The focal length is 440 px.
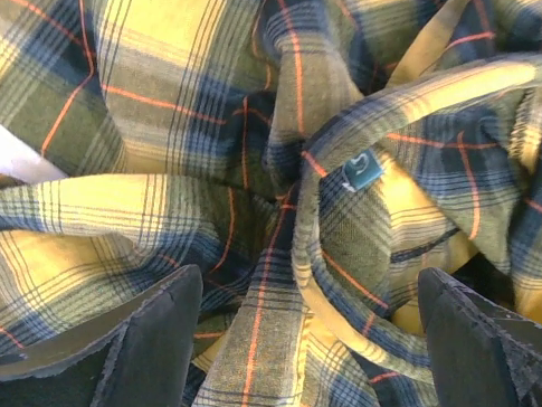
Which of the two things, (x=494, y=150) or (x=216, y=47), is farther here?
(x=216, y=47)

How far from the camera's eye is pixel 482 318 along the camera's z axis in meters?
0.093

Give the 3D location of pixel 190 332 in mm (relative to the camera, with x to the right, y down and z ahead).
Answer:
(-25, 40, 135)

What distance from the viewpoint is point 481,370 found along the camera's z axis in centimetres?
8.8

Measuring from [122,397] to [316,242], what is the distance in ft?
0.355

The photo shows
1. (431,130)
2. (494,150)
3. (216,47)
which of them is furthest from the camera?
(216,47)

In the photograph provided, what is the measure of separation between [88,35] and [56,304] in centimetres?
15.2

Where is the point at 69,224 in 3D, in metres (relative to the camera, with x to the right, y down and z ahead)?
(-0.095, 0.010, 0.215)

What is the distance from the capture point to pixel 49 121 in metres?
0.274

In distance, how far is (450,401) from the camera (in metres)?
0.108

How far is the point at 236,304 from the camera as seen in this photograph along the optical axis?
26.6 cm

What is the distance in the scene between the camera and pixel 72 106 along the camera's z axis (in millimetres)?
276

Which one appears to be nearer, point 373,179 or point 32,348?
point 32,348

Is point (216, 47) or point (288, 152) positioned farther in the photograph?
point (216, 47)

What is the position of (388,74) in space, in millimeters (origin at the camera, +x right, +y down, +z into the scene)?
(79, -86, 289)

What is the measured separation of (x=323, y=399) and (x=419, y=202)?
10.9cm

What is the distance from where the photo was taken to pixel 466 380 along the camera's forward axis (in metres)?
0.097

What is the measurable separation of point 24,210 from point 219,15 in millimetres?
145

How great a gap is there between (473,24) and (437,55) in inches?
0.98

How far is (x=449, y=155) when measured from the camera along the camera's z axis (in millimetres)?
210

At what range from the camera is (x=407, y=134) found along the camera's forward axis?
0.197m

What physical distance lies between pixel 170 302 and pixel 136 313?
0.015 metres

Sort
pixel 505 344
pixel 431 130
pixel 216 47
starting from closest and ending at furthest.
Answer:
pixel 505 344 < pixel 431 130 < pixel 216 47
